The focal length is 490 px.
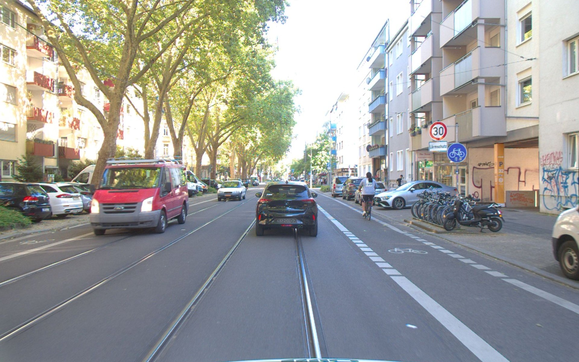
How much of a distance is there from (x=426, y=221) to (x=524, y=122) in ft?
27.6

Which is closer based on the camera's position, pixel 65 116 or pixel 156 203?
pixel 156 203

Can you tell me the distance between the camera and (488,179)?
29.4m

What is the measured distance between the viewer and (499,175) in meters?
25.3

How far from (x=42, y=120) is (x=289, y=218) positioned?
35.6m

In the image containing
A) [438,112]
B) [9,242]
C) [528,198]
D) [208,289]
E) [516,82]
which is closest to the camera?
[208,289]

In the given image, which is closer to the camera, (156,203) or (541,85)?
(156,203)

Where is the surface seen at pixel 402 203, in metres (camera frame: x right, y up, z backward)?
(5.73, -1.28, -25.90)

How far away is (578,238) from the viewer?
7974mm

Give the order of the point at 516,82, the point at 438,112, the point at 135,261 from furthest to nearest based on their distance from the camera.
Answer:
the point at 438,112 → the point at 516,82 → the point at 135,261

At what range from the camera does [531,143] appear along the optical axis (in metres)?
26.0

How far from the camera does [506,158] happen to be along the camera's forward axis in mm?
29412

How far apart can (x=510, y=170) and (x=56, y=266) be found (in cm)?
2705

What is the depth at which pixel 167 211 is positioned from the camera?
1444cm

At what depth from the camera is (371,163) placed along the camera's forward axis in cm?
6151

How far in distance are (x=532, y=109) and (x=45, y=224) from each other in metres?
20.5

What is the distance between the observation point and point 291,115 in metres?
68.6

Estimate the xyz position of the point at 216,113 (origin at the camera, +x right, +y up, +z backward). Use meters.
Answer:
(-11.31, 8.99, -70.73)

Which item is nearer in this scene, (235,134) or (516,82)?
(516,82)

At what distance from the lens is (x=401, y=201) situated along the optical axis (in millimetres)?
25848

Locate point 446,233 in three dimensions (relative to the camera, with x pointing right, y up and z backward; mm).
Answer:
(4686, -1614, -14991)

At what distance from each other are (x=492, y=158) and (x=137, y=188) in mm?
22516

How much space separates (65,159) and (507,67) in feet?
135
